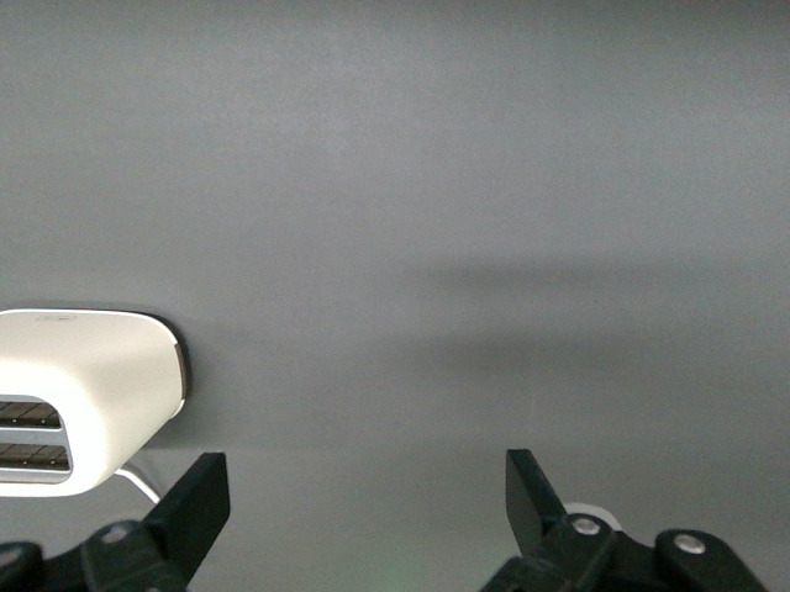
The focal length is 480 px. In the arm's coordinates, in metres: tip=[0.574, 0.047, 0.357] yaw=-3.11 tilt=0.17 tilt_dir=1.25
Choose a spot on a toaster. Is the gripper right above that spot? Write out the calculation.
Toaster: at (80, 400)
Spot straight below the gripper: (409, 275)
Offset right in the image ≈ -0.274 m
Offset up in the image ≈ -0.076 m
Image right, in the arm's axes = (cos(yaw), sin(yaw)) = (cos(-3.11), sin(-3.11)) = (-1.000, -0.032)
Image up, in the arm's axes = (-sin(yaw), cos(yaw)) = (0.032, -1.000)
Move = offset right × image right + offset up × image up = -0.274 × (-1.000, -0.032) + (-0.076) × (0.032, -1.000) = (0.272, 0.085) m
Goal = tip + move = (0.574, 0.047) + (0.272, 0.085) = (0.846, 0.132) m
Distance to move = √(0.272² + 0.085²) = 0.285 m
Lined up (within 0.02 m)? 0.285 ≥ 0.02, so no
